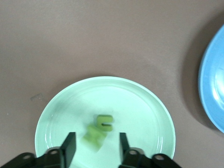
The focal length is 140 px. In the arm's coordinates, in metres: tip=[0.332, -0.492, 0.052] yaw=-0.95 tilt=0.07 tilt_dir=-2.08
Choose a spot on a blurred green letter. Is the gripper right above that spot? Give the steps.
Blurred green letter: at (93, 136)
Spot straight below the gripper: (97, 129)
Gap right in the image ~ -0.007 m
Gap up in the image ~ -0.011 m
Image right, in the arm's axes = (cos(yaw), sin(yaw)) = (cos(-0.95), sin(-0.95)) = (0.582, -0.813)
Image up, in the arm's axes = (-sin(yaw), cos(yaw)) = (0.813, 0.582)
Move = gap right * image right + gap up * image up = -0.007 * (0.582, -0.813) + (-0.011) * (0.813, 0.582) = (-0.013, -0.001) m
Target = tip + move = (0.332, -0.492) + (-0.013, -0.001) = (0.319, -0.493) m
Length of the move = sqrt((-0.013)**2 + (-0.001)**2) = 0.013 m
Lined up (within 0.02 m)? 0.013 < 0.02, so yes
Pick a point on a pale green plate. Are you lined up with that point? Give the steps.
Pale green plate: at (146, 107)
Spot straight below the gripper: (97, 129)
Gap right in the image ~ 0.070 m
Gap up in the image ~ 0.030 m
Image right, in the arm's axes = (cos(yaw), sin(yaw)) = (cos(-0.95), sin(-0.95)) = (0.582, -0.813)
Image up, in the arm's axes = (-sin(yaw), cos(yaw)) = (0.813, 0.582)
Move = gap right * image right + gap up * image up = 0.070 * (0.582, -0.813) + 0.030 * (0.813, 0.582) = (0.065, -0.039) m
Target = tip + move = (0.332, -0.492) + (0.065, -0.039) = (0.397, -0.531) m
Length of the move = sqrt(0.065**2 + (-0.039)**2) = 0.076 m
Lined up (within 0.02 m)? 0.076 >= 0.02, so no
